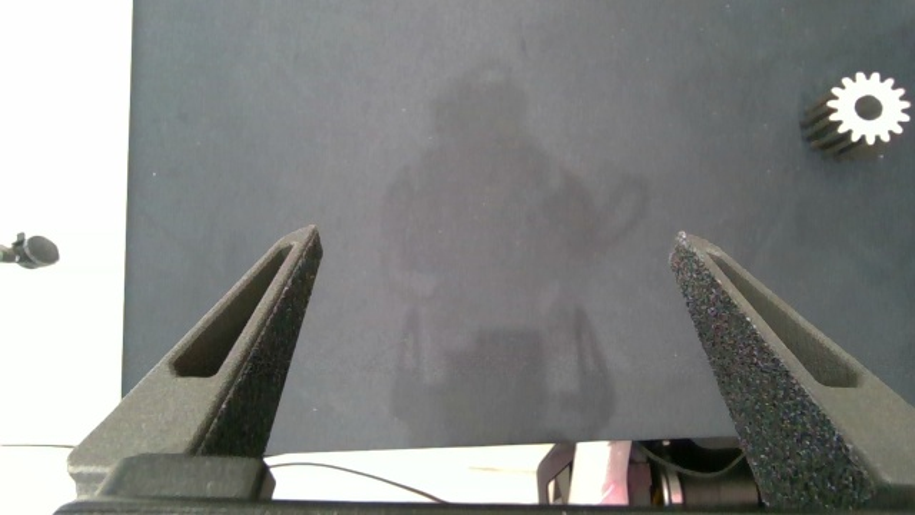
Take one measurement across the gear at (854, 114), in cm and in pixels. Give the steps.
Actual size ≈ 4.0 cm
Opposite edges: (832, 90), (881, 144)
Apparent size = √((881 - 832)² + (144 - 90)²) = 73 px
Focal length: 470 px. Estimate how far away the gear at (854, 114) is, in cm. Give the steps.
Distance = focal length × actual size / apparent size = 470 × 4.0 / 73 = 25.8 cm
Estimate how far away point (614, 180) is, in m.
0.290
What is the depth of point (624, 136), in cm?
29.3
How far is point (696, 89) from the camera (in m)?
0.292
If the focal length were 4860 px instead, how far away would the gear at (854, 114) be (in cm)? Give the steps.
Distance = focal length × actual size / apparent size = 4860 × 4.0 / 73 = 266.3 cm
